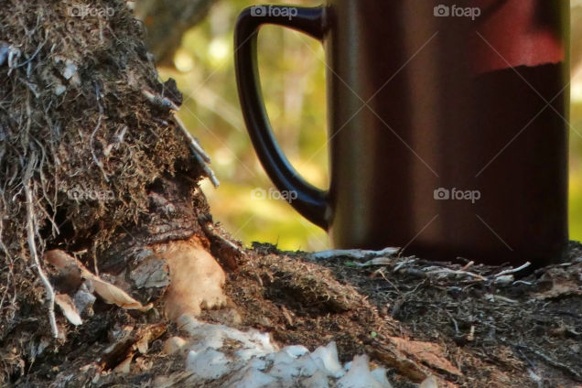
The mug handle — how long is it?
1. 33.2 centimeters
2. 15.7 centimeters
3. 7.4 centimeters
4. 3.5 centimeters
Answer:
3.
Give me the depth of the mug handle.
1. 29.6 centimeters
2. 58.0 centimeters
Answer:
2.
check: width of the mug handle < 2.1 centimeters?
1. Yes
2. No
Answer:
2.
Report the depth value at the dark brown ceramic mug.
1. 26.0 centimeters
2. 55.9 centimeters
Answer:
2.
